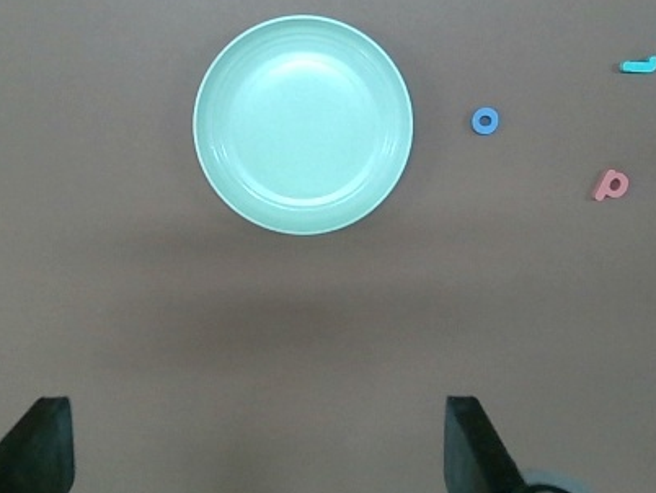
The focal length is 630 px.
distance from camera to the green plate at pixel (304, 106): 582 mm
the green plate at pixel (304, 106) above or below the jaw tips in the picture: above
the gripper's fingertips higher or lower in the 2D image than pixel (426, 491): higher
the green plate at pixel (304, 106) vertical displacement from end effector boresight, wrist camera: up: 85 mm
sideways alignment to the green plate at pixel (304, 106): right: 13 mm
